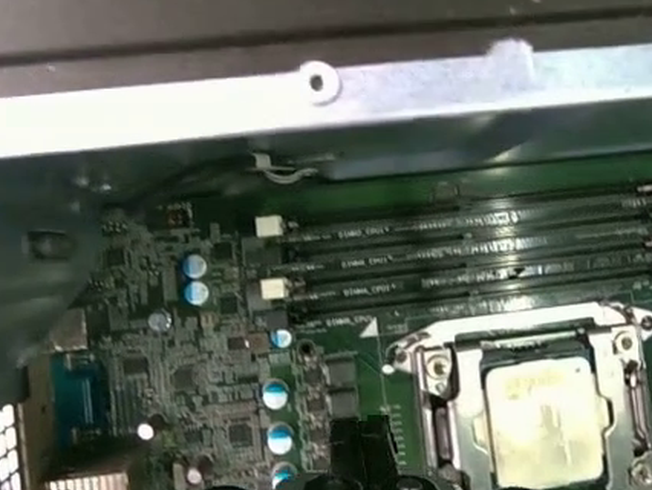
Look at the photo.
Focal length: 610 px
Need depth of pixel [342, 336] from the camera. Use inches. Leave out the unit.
8.6
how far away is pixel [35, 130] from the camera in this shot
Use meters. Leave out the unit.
0.065
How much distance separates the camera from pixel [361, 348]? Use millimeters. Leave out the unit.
219
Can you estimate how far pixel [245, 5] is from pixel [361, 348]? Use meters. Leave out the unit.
0.167
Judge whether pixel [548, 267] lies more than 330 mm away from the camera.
nope
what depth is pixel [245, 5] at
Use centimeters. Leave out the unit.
6.6
